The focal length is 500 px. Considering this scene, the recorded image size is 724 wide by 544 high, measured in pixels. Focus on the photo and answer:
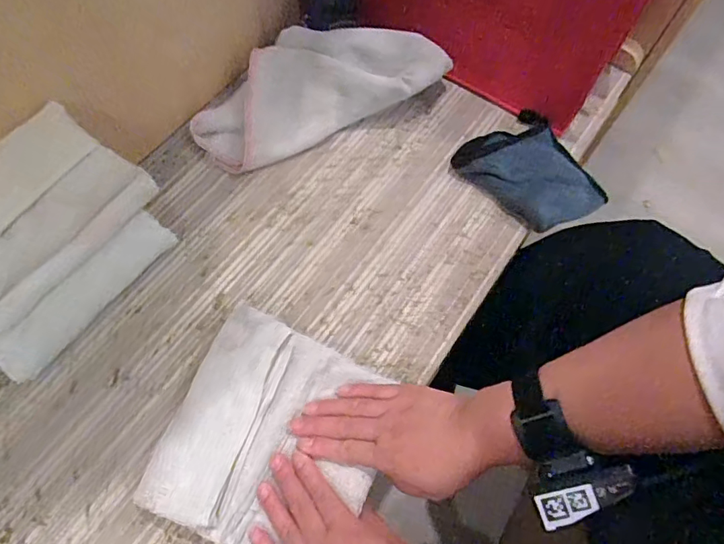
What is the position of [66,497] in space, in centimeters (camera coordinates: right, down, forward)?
(-24.4, 18.6, 40.9)

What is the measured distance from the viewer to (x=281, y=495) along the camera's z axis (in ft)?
1.279

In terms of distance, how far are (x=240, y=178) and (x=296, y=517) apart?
0.347m

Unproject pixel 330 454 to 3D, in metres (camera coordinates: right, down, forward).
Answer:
(-0.025, 0.148, 0.404)

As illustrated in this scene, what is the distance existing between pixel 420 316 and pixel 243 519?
9.19 inches

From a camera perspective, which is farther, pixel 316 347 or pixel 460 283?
pixel 460 283

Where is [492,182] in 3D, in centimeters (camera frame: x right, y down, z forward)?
(14.4, -9.8, 54.5)

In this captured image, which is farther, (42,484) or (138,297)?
(138,297)

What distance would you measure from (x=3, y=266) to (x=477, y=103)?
0.514m

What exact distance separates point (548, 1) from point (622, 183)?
945mm

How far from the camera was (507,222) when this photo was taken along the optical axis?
533 millimetres

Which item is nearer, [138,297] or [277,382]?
[277,382]

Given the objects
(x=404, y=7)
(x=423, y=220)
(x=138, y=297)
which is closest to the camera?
(x=138, y=297)

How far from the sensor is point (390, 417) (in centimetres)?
40.0

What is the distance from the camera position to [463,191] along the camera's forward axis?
21.49 inches

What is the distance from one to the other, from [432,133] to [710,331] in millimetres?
374

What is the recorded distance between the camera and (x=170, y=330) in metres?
0.475

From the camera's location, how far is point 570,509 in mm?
335

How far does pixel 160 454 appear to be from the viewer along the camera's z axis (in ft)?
1.308

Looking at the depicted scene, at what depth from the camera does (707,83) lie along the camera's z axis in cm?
128.3

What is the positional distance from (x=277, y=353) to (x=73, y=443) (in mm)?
191

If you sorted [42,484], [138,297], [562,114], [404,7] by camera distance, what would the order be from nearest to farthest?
1. [42,484]
2. [138,297]
3. [404,7]
4. [562,114]

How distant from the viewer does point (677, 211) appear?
1386mm
